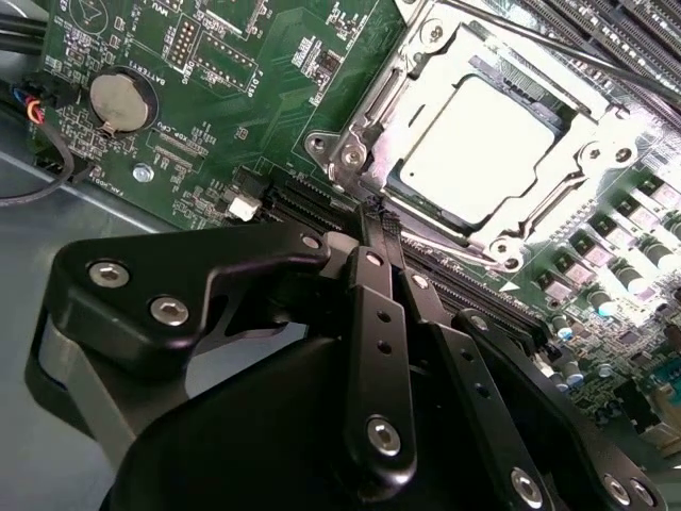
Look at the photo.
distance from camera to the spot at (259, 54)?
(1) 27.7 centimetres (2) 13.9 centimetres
2

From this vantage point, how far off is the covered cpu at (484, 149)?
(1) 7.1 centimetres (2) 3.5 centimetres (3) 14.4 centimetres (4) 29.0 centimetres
3

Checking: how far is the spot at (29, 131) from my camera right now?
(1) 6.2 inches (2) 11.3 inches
1

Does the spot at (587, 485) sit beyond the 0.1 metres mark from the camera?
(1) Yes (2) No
2

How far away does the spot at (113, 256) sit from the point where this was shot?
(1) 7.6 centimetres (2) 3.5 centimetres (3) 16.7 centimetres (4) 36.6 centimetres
1

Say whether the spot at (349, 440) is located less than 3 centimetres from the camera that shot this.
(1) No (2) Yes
1

